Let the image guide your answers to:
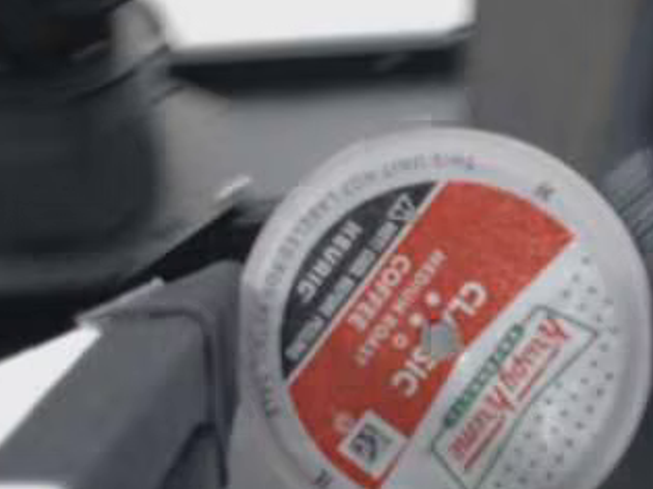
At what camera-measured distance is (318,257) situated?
0.12 metres

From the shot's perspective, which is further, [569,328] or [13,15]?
[13,15]

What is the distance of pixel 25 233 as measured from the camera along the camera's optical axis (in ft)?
2.06

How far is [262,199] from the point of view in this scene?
68.4 centimetres

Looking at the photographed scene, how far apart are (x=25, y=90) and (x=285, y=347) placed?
513 millimetres

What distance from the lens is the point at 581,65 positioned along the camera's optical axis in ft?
1.22

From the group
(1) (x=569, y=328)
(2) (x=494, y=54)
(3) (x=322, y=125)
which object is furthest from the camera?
(3) (x=322, y=125)

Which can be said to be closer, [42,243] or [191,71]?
[42,243]

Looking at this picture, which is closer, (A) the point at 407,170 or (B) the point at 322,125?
(A) the point at 407,170

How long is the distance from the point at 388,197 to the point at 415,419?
0.066 ft

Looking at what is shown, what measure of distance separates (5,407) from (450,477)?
47 mm

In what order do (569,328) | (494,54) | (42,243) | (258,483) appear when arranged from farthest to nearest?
1. (42,243)
2. (258,483)
3. (494,54)
4. (569,328)

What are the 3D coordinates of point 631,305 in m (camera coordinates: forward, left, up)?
(0.114, -0.027, -0.005)

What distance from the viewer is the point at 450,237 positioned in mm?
118

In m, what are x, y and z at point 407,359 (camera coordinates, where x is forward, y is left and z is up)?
(0.119, -0.007, -0.010)

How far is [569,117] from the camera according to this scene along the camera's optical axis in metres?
0.38

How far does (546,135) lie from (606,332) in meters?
0.28

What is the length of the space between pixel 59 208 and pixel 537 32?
0.32m

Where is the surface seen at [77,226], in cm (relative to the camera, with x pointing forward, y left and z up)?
(63.2, 11.6, 0.8)

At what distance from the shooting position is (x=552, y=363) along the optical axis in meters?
0.12

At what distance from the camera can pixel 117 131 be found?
0.63 m

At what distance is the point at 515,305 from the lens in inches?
4.59

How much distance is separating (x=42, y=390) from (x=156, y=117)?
0.58 m
